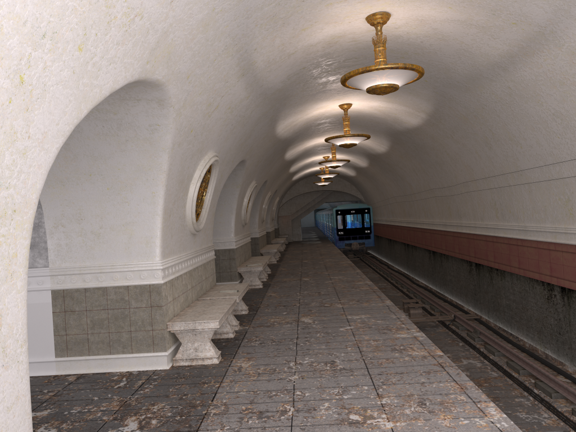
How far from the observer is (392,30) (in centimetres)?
655

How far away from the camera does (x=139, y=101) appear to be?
15.3 feet

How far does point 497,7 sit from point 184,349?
5187 millimetres

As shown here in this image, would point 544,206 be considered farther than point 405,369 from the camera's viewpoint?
Yes

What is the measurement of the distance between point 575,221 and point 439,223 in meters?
7.28

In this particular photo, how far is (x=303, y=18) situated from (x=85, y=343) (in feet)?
14.5

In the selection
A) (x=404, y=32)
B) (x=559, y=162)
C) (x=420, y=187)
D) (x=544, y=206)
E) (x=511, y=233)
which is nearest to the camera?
(x=404, y=32)

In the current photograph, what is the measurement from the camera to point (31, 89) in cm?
265

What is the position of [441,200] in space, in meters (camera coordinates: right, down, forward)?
(4.28, -0.43, 13.87)

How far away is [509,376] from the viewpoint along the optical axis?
25.9ft

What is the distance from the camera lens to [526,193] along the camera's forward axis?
28.2 feet

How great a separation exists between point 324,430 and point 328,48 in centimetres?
507

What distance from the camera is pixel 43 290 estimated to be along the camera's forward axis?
572cm

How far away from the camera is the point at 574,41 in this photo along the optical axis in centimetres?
529

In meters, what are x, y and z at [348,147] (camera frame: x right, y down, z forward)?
(1.32, -1.49, 10.90)

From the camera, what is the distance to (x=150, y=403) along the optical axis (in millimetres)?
4618

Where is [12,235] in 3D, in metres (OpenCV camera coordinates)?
(-1.54, 0.11, 2.78)

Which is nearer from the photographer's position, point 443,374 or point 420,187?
point 443,374

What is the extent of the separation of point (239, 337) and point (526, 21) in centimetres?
525

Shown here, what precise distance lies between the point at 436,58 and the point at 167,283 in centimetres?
500

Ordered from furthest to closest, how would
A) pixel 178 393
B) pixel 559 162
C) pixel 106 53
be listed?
pixel 559 162 → pixel 178 393 → pixel 106 53

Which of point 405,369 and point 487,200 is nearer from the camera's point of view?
point 405,369

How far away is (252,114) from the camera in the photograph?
8.00m
